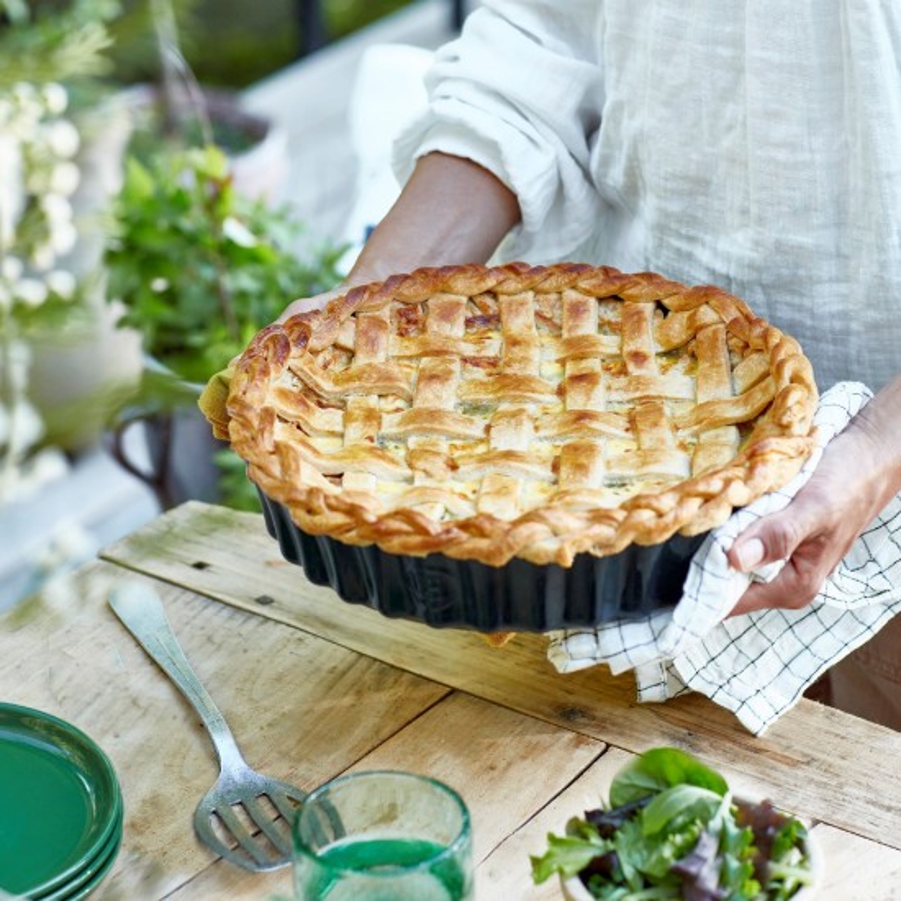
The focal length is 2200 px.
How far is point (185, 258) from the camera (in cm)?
206.0
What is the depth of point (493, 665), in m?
1.279
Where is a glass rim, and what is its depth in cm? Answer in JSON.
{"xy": [398, 867], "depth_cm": 97.9}
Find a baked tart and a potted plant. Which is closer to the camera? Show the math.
Baked tart: at (518, 415), depth ≈ 123.9 cm
Potted plant: at (200, 303), depth ≈ 204.8 cm
Depths: 123.9 < 204.8
Closer: baked tart
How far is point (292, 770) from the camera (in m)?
1.191
